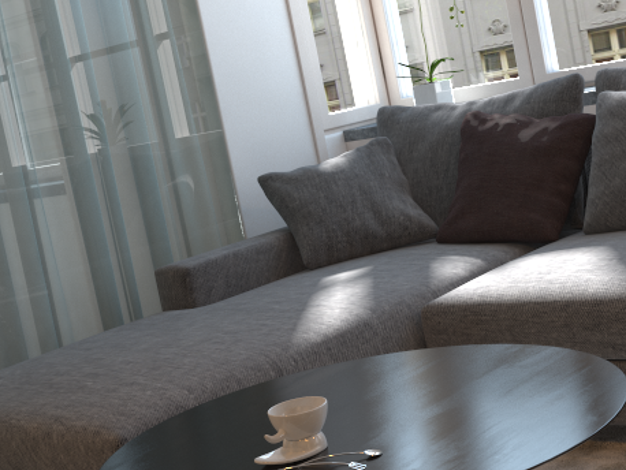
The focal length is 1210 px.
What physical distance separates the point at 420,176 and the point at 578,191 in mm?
556

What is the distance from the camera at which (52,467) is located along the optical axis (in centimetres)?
256

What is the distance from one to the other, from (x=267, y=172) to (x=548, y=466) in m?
1.86

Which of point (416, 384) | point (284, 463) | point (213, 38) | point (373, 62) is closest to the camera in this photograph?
point (284, 463)

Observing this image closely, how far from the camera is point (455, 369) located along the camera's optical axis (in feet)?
6.95

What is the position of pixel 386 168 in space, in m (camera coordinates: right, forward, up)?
(0.24, 4.01, 0.22)

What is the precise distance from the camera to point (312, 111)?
180 inches

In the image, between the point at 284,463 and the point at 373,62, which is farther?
the point at 373,62

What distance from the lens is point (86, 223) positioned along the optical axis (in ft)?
12.4

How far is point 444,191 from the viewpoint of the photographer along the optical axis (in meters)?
3.93

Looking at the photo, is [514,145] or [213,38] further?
[213,38]

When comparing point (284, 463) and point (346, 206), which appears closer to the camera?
point (284, 463)

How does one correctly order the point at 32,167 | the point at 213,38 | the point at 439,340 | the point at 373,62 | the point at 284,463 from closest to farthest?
the point at 284,463 → the point at 439,340 → the point at 32,167 → the point at 213,38 → the point at 373,62

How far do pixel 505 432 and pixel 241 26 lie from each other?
9.43 feet

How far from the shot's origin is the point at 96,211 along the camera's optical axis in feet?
12.5

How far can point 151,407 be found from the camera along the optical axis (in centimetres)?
254

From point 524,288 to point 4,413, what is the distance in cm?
126

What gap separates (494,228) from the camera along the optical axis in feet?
11.8

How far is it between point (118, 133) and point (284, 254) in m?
0.66

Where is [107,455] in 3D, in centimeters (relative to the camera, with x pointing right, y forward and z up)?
(-41, 243, -44)

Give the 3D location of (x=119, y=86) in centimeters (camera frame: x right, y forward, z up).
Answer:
(-63, 392, 48)

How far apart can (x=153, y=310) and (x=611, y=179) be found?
154 cm

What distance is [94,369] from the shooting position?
115 inches
